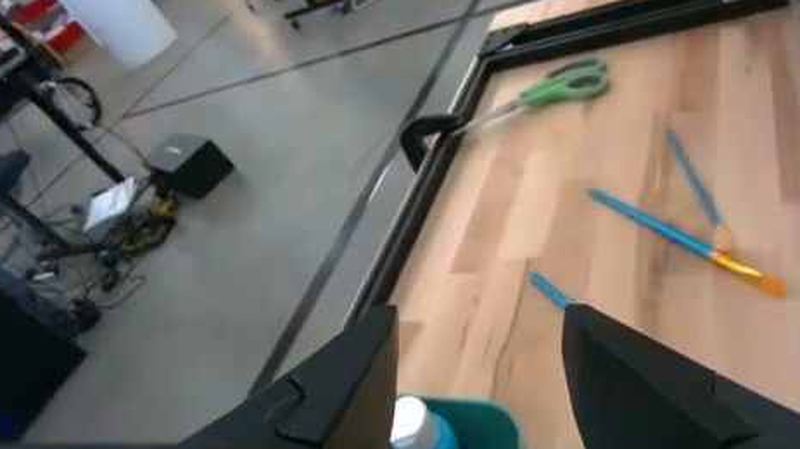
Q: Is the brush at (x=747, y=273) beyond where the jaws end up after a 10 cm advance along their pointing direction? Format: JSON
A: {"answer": true}
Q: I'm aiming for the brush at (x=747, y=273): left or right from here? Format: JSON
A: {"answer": "right"}
